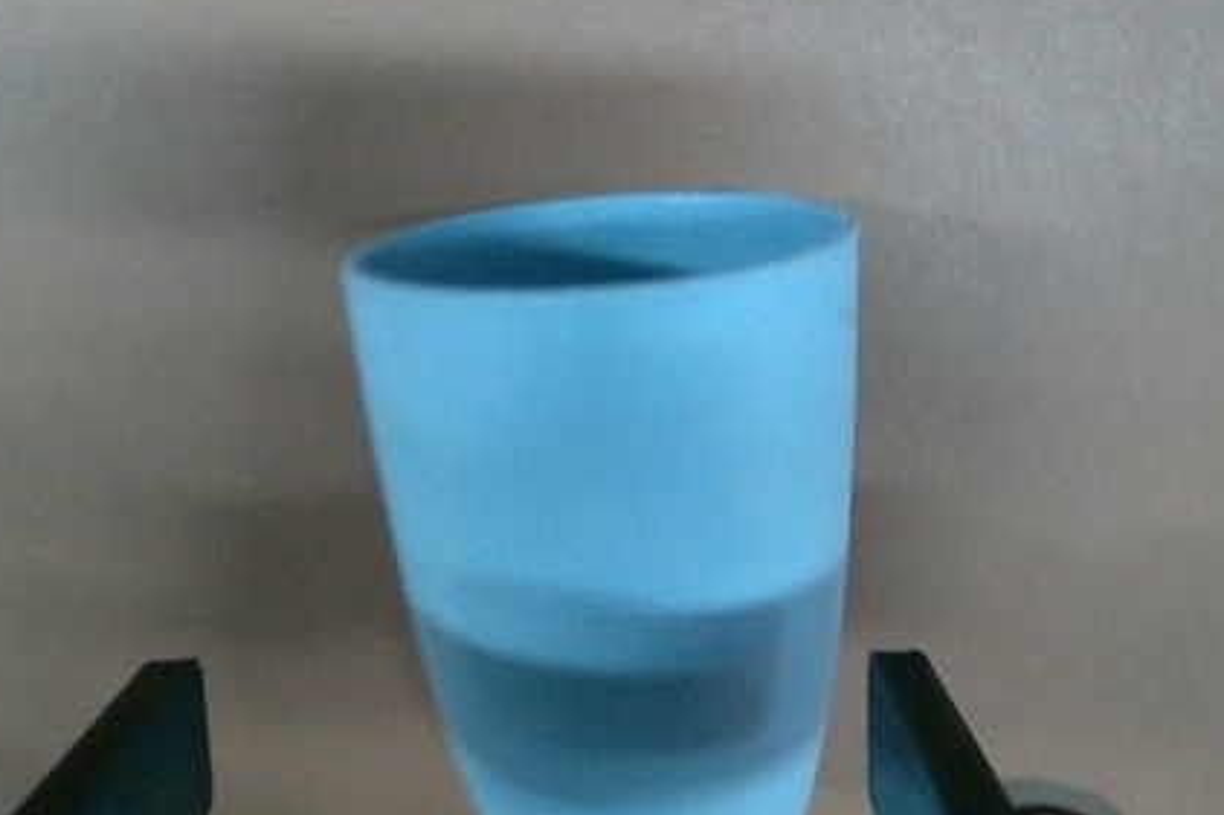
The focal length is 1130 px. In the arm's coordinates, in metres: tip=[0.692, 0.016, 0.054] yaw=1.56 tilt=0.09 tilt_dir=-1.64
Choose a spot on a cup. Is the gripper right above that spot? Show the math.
Cup: at (613, 526)
Going straight down, the gripper lands at: (539, 674)
Gap right in the image ~ 0.013 m
Gap up in the image ~ 0.026 m
Image right, in the arm's axes = (cos(yaw), sin(yaw)) = (cos(1.56), sin(1.56)) = (0.011, 1.000)
Image up, in the arm's axes = (-sin(yaw), cos(yaw)) = (-1.000, 0.011)
Move = gap right * image right + gap up * image up = 0.013 * (0.011, 1.000) + 0.026 * (-1.000, 0.011) = (-0.026, 0.013) m
New position = tip + move = (0.692, 0.016) + (-0.026, 0.013) = (0.666, 0.029) m
Distance to move = sqrt((-0.026)**2 + 0.013**2) = 0.029 m
Lined up (within 0.02 m)? 0.029 >= 0.02, so no
